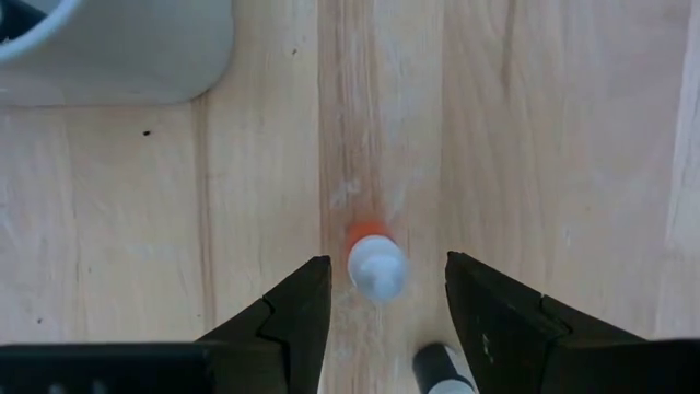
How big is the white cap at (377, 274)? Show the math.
Physical span ~ 2.0 cm
Edges: (377, 235), (377, 300)
Span in the image = 300 - 235 = 65 px
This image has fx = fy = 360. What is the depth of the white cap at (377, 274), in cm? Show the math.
Distance from the camera = focal length * physical span / span in the image = 360 * 2.0 / 65 = 11.1 cm
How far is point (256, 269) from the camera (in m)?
0.143
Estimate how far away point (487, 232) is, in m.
0.145
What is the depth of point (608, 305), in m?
0.151
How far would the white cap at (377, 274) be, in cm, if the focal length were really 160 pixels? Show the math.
Distance from the camera = focal length * physical span / span in the image = 160 * 2.0 / 65 = 4.9 cm
